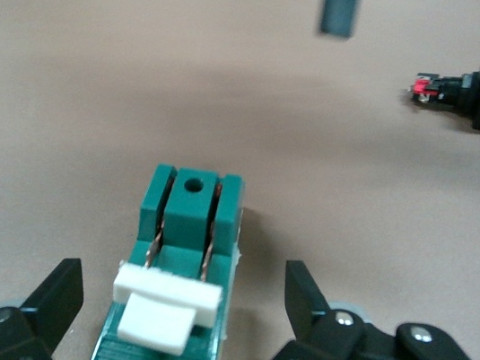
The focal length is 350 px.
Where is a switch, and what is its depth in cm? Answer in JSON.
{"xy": [184, 243], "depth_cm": 14.8}
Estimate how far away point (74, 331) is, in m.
0.15
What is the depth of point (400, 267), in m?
0.18
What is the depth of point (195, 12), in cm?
42.7
